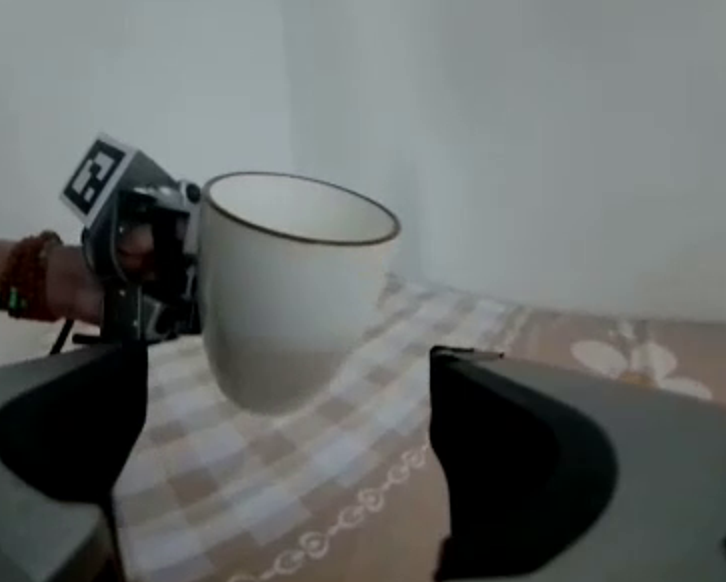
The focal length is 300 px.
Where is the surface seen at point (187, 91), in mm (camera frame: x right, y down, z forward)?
(-370, -422, 473)

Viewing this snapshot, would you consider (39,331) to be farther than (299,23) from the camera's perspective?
No

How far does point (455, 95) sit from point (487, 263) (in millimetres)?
296

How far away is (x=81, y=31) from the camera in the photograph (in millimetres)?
261

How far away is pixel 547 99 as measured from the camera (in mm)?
381

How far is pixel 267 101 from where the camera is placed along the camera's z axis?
63.2cm

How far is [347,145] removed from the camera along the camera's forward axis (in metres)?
0.628

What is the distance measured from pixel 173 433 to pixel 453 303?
0.443 meters

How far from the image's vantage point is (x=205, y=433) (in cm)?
26.7

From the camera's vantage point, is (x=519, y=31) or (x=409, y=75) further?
(x=409, y=75)

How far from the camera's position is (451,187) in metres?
0.526

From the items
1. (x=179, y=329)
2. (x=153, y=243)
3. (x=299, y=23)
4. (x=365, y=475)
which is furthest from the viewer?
(x=299, y=23)

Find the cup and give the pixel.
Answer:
(295, 289)

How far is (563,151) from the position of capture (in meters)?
0.400

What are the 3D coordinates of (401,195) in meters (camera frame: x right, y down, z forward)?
(0.081, -0.187, 0.592)

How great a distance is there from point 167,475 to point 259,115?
28.86 inches

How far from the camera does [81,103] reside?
1.050 ft

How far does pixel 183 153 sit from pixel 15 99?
0.360m
